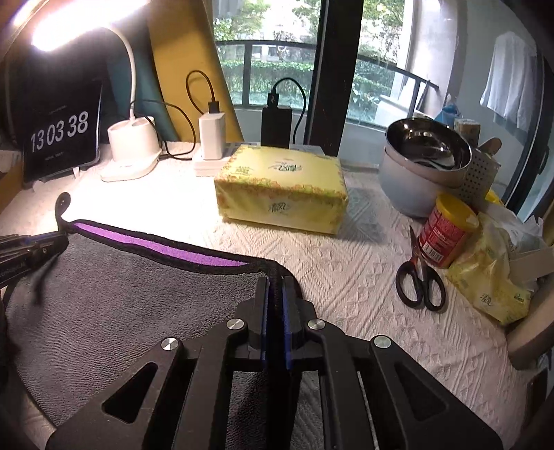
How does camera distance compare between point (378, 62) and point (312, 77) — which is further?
point (378, 62)

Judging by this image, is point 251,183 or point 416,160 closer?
point 251,183

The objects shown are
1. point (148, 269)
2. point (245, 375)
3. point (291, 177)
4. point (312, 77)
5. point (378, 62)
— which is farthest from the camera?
point (378, 62)

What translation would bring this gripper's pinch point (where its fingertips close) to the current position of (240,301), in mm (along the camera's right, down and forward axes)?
(-24, 15, 10)

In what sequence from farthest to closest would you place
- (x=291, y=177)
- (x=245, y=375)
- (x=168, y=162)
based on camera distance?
(x=168, y=162) → (x=291, y=177) → (x=245, y=375)

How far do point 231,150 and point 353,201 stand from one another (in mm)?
177

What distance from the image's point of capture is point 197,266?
0.160m

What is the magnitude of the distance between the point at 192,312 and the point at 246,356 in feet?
0.255

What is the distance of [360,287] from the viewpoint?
16.3 cm

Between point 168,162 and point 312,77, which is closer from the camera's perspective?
point 168,162

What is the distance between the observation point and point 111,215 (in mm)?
203

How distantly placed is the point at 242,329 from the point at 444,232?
201 mm

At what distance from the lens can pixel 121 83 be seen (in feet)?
0.790

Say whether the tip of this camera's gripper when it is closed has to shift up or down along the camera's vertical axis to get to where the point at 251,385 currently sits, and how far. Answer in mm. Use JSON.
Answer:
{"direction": "down", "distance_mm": 56}

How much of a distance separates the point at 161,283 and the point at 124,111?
348 millimetres

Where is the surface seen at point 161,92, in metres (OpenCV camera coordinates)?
(-0.189, -0.225, 0.269)

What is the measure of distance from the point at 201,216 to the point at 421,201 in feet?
0.817

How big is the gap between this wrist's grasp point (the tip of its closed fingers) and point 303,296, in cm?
3.7

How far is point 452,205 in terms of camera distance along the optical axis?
16.2 centimetres

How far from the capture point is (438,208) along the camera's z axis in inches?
6.58

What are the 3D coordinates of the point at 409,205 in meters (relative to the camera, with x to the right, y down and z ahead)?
(0.166, -0.025, 0.224)

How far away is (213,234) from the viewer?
0.653 feet

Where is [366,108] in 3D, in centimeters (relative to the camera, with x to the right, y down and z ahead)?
(100.4, -129.2, 192.1)

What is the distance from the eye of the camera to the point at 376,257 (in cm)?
18.9

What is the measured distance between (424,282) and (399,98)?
2.295 meters

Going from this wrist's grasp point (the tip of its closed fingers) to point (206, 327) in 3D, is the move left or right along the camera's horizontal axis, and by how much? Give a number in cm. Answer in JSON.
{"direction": "left", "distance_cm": 4.5}

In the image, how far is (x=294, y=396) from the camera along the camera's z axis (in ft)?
0.318
